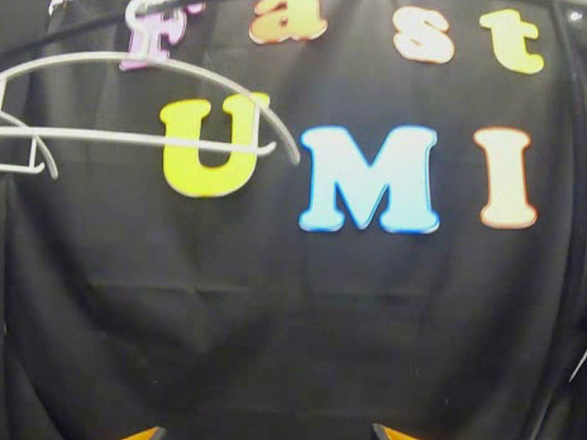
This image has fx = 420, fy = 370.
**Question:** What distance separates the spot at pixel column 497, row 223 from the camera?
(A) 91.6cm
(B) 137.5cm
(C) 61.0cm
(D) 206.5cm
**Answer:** A

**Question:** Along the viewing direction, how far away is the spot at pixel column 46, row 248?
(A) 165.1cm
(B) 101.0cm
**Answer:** B

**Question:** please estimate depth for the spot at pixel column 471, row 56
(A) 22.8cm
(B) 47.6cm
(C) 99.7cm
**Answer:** C

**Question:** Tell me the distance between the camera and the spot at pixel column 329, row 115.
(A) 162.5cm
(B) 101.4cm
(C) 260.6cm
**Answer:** B

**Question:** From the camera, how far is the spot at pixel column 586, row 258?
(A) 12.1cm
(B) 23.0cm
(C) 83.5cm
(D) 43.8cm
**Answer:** C

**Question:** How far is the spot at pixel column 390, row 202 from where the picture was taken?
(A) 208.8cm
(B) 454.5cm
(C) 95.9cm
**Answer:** C

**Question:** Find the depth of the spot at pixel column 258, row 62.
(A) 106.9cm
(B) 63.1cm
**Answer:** A

